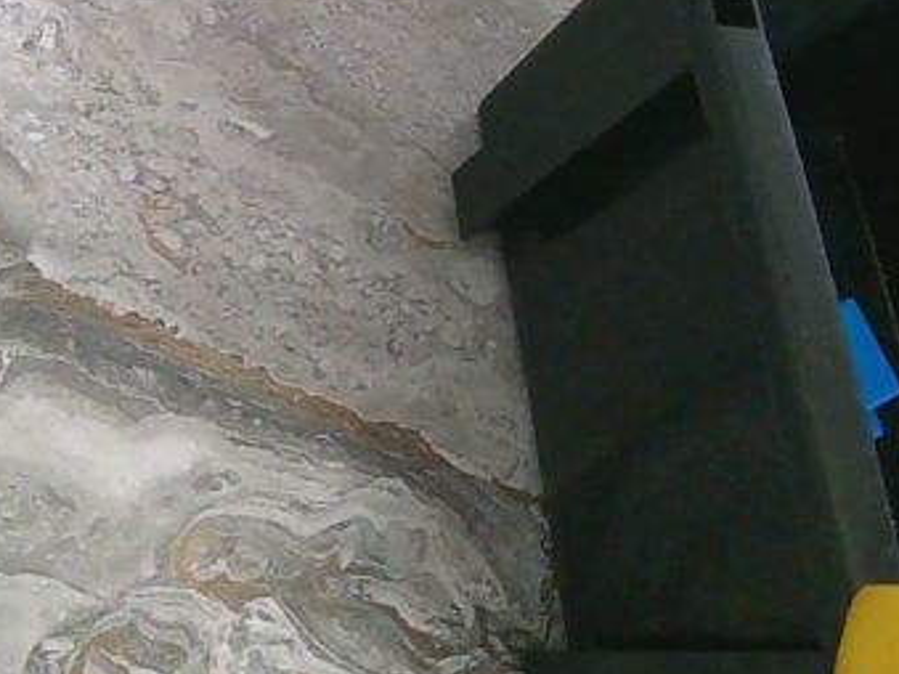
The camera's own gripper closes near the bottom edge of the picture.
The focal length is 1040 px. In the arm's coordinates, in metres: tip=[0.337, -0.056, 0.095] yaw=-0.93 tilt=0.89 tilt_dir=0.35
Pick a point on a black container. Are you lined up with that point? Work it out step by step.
Black container: pixel (682, 370)
Spot straight below the gripper: (137, 671)
Offset right in the picture ≈ 0.070 m
Offset up in the picture ≈ 0.042 m
Picture right, in the arm's axes = (cos(yaw), sin(yaw)) = (cos(-0.93), sin(-0.93)) = (0.598, -0.802)
Picture up, in the arm's axes = (-sin(yaw), cos(yaw)) = (0.802, 0.598)
Move = offset right * picture right + offset up * picture up = 0.070 * (0.598, -0.802) + 0.042 * (0.802, 0.598) = (0.076, -0.031) m
Target = tip + move = (0.337, -0.056) + (0.076, -0.031) = (0.413, -0.087) m
Length of the move = sqrt(0.076^2 + (-0.031)^2) = 0.082 m
Lined up (within 0.02 m)? 0.082 >= 0.02, so no
